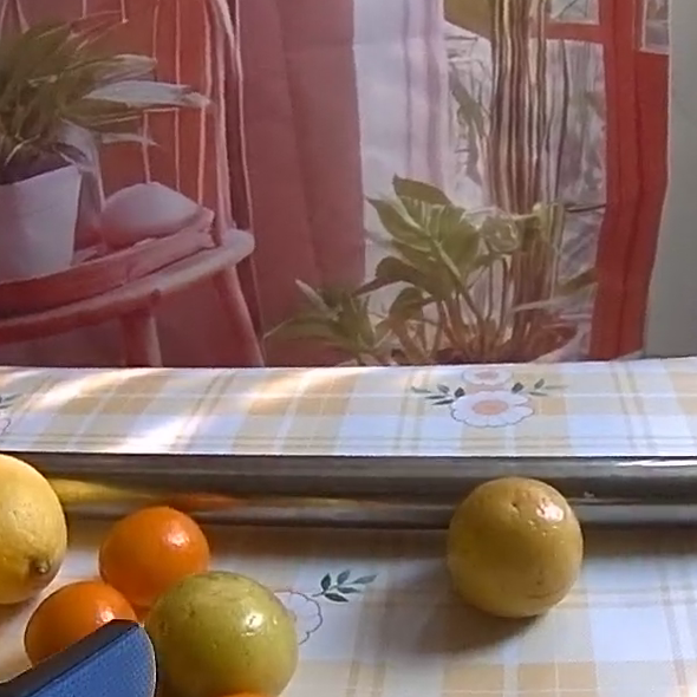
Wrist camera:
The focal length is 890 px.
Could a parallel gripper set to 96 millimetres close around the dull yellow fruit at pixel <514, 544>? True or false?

true

